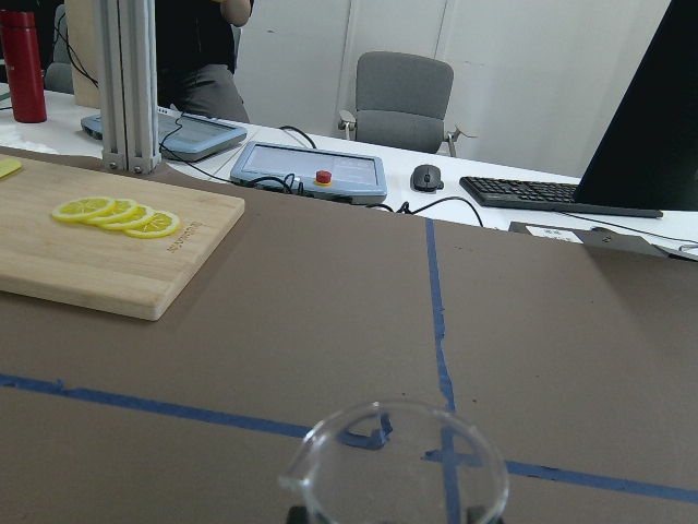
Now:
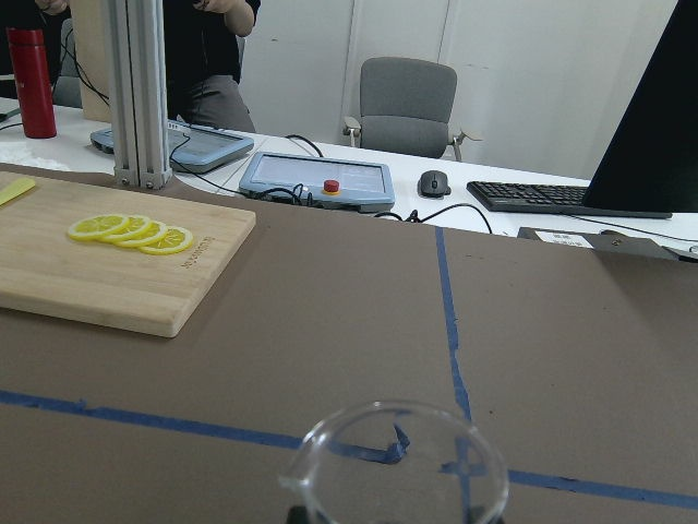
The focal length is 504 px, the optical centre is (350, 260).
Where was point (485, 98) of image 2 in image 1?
[481, 96]
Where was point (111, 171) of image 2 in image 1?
[99, 155]
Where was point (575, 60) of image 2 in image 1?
[571, 59]
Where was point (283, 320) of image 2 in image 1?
[268, 306]
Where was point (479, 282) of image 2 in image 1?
[467, 273]
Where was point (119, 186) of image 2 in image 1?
[107, 169]
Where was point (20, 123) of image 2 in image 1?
[9, 107]
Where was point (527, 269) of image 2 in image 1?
[516, 262]
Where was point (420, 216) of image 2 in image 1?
[411, 208]
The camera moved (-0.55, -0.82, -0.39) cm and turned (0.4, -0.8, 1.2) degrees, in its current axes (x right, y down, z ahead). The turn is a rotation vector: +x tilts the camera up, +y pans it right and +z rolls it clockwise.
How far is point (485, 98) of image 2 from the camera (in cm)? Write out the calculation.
Same point in image 1: (481, 96)
Lens distortion: small
Without the rotation = (481, 96) rotated by (-0.4, 0.8, -1.2) degrees = (485, 97)
Shift in y = 97 - 98 = -1 px, too small to triangulate
Depth by eye: about 243.6 cm
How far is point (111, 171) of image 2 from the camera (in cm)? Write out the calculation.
Same point in image 1: (99, 155)
Lens distortion: small
Without the rotation = (99, 155) rotated by (-0.4, 0.8, -1.2) degrees = (106, 165)
Shift in y = 165 - 171 = -6 px, too small to triangulate
Depth by eye: about 99.0 cm
